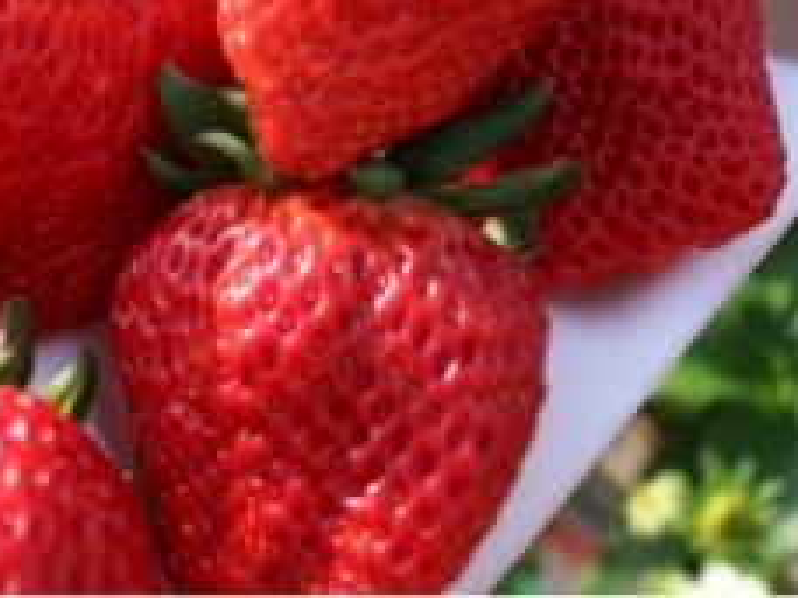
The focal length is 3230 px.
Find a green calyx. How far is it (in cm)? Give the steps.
Pixel: (376, 176)
Endpoints: (169, 134), (575, 180)
Size in pixels = √((575 − 169)² + (180 − 134)²) = 409 px
Physical size ≈ 4.1 cm
Depth = focal length × physical size ÷ size in pixels = 3230 × 4.1 ÷ 409 = 32.4 cm
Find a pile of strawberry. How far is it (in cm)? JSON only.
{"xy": [110, 50], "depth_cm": 32.2}
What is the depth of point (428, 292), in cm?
30.5
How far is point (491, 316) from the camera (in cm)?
30.6
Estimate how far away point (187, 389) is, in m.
0.312
